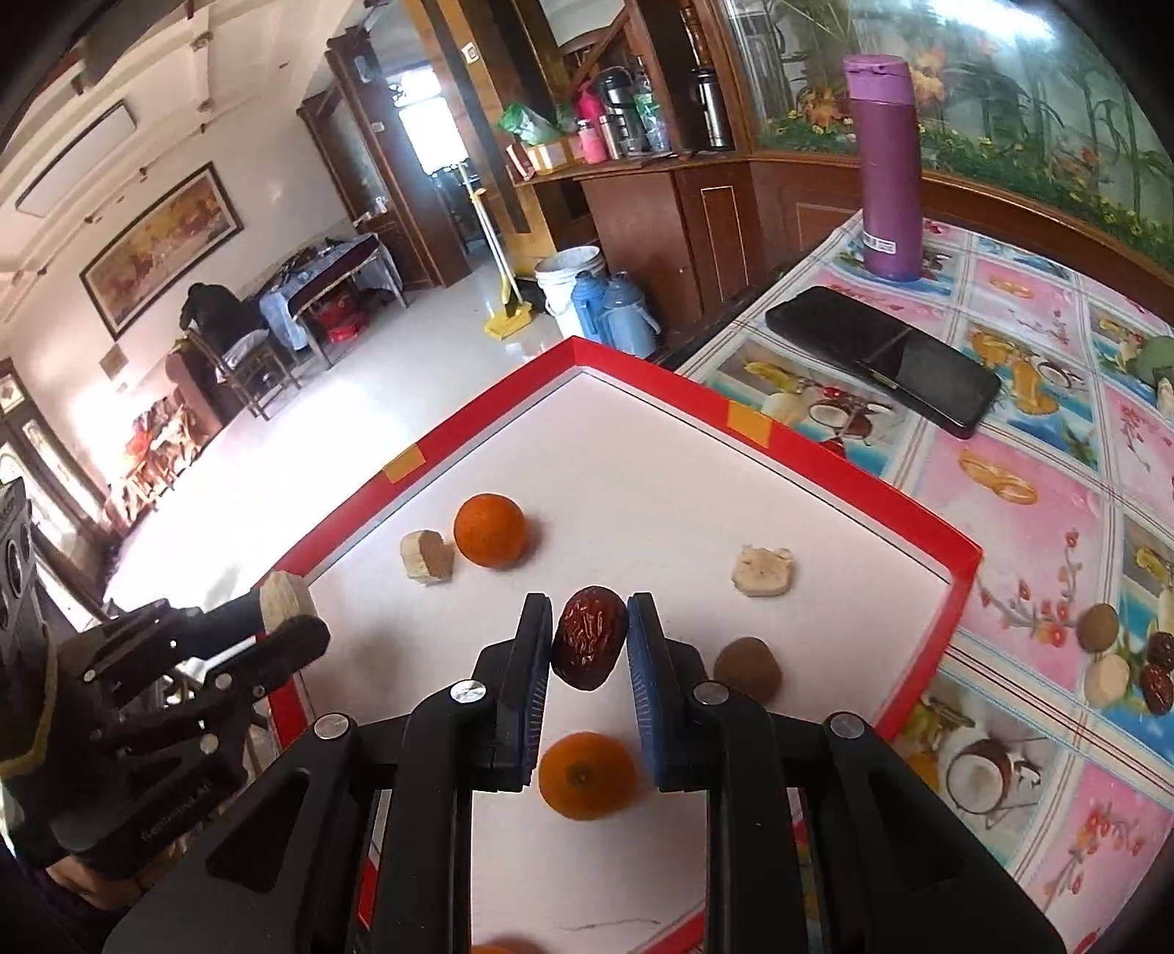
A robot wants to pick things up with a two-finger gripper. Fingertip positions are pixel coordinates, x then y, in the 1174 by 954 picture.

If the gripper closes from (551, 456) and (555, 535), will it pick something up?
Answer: No

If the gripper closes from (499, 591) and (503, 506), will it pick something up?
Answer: Yes

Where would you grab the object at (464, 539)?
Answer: [[506, 612], [516, 487]]

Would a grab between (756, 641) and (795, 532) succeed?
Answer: Yes

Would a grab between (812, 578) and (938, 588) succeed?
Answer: No

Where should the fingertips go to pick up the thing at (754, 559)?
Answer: [[758, 625], [762, 539]]

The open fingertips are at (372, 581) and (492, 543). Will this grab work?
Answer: No

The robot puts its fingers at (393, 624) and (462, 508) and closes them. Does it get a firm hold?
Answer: Yes

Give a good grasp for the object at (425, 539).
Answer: [[424, 620], [441, 518]]

